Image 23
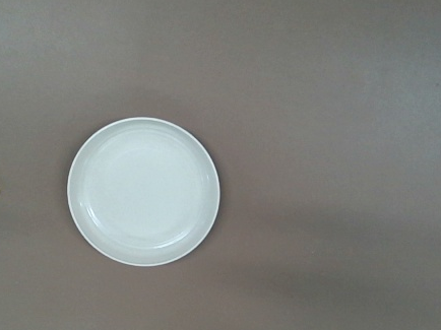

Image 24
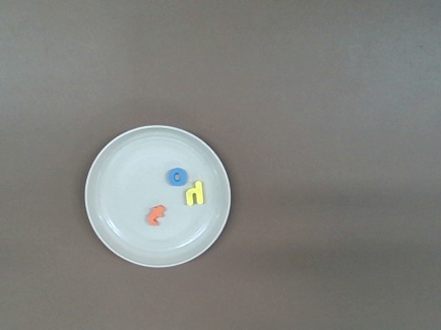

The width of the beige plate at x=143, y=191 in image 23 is 20.0 cm.
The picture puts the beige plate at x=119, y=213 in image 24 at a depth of 56.4 cm.
